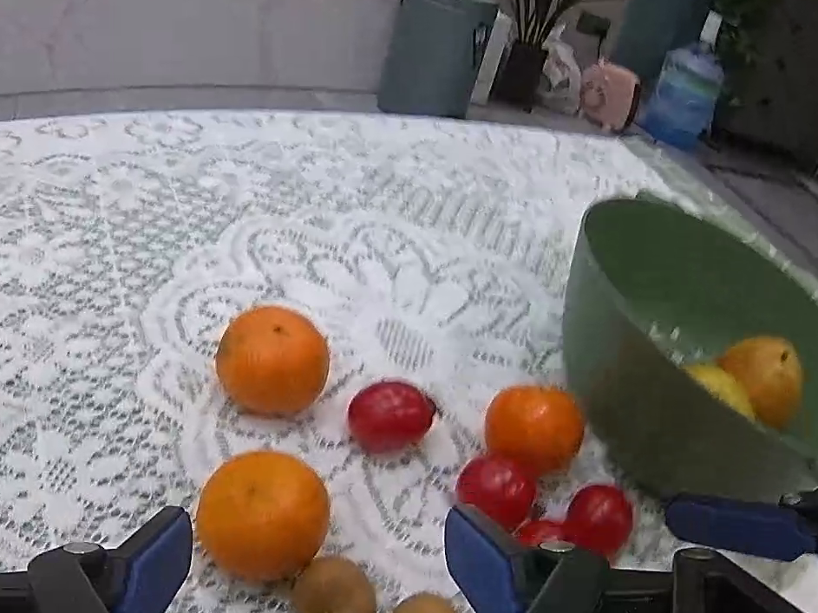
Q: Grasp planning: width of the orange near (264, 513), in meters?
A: 0.044 m
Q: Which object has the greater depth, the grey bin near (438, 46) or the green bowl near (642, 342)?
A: the grey bin
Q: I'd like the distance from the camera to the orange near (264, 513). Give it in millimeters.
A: 204 mm
